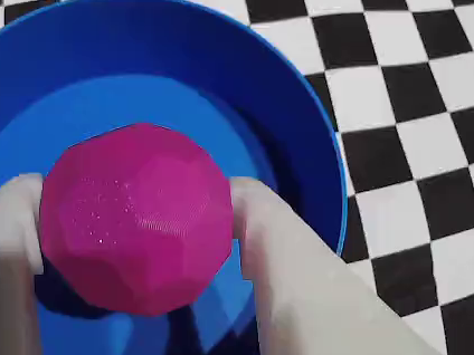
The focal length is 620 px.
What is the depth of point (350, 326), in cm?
7.2
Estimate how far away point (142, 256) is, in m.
0.10
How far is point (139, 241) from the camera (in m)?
0.10
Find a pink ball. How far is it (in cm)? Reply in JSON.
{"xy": [138, 210], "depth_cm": 9.8}
